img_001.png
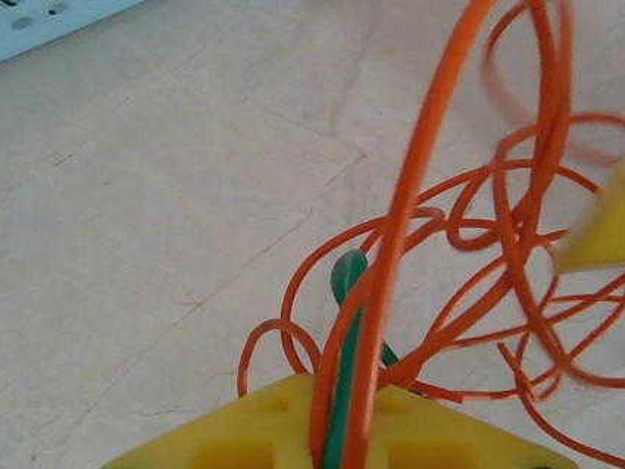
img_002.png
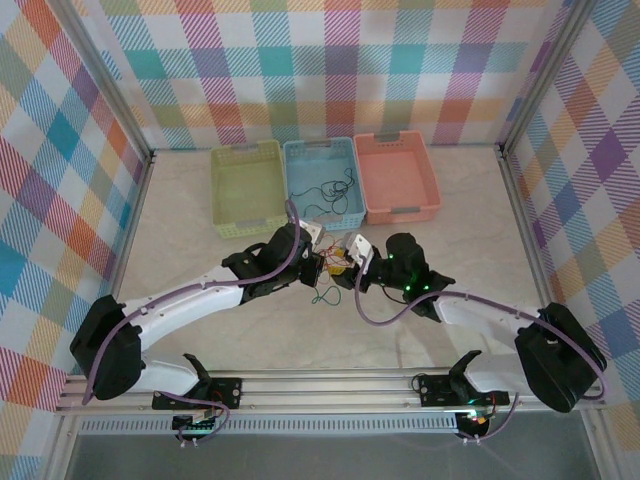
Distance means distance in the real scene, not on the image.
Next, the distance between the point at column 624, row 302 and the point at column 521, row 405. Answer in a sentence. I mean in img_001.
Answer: A straight line from the point at column 624, row 302 to the point at column 521, row 405 would be 7.0 cm long.
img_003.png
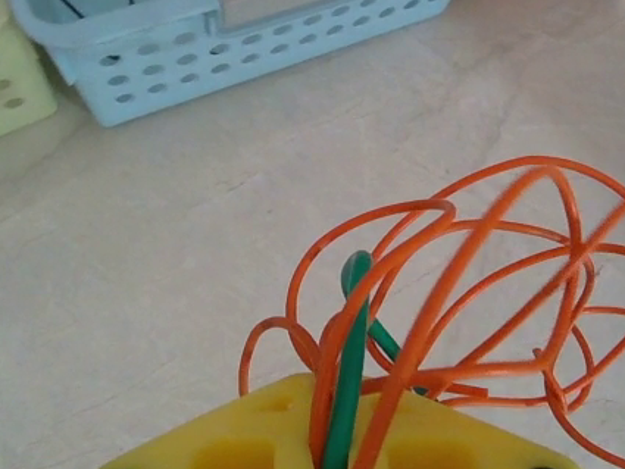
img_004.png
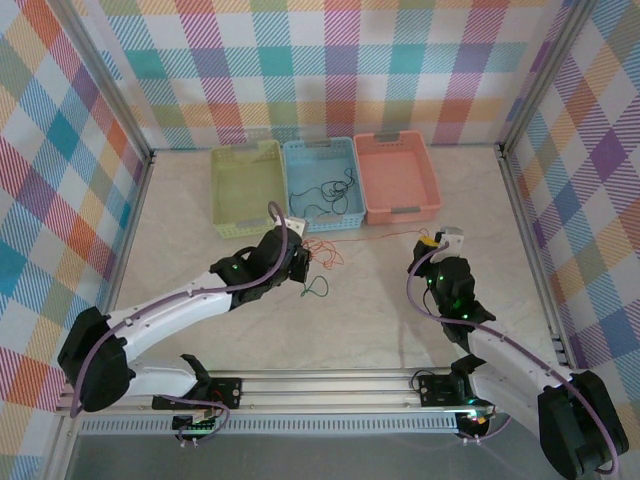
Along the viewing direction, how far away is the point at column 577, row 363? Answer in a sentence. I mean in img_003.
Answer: The point at column 577, row 363 is at a depth of 25.8 cm.
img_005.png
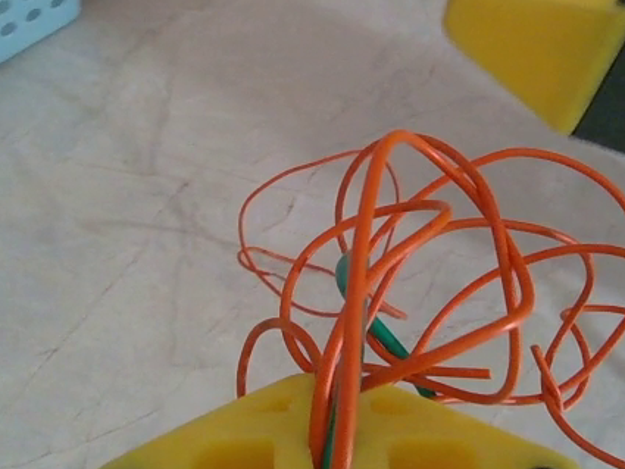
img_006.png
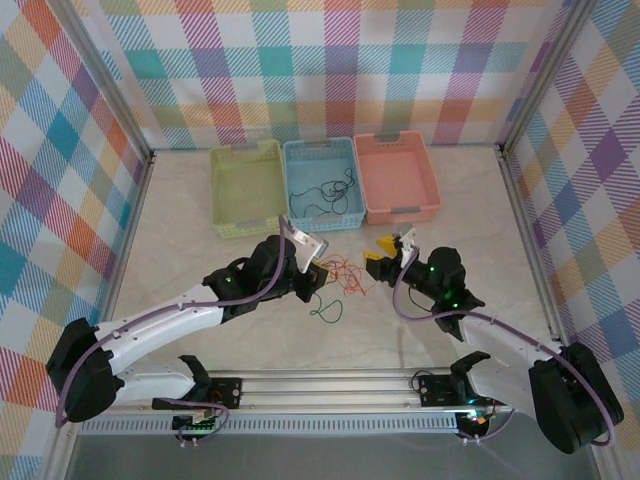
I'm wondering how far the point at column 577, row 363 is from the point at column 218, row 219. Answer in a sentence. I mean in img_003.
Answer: From the point at column 218, row 219 to the point at column 577, row 363 it is 17.3 cm.
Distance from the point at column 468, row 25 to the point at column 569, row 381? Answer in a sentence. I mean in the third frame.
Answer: From the point at column 569, row 381 to the point at column 468, row 25 it is 18.9 cm.
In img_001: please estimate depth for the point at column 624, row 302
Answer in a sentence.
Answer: Along the camera's viewing axis, the point at column 624, row 302 is 26.2 cm out.
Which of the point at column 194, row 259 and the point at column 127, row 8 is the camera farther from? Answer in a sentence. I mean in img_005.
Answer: Seen from the camera, of the point at column 194, row 259 and the point at column 127, row 8 the further one is the point at column 127, row 8.
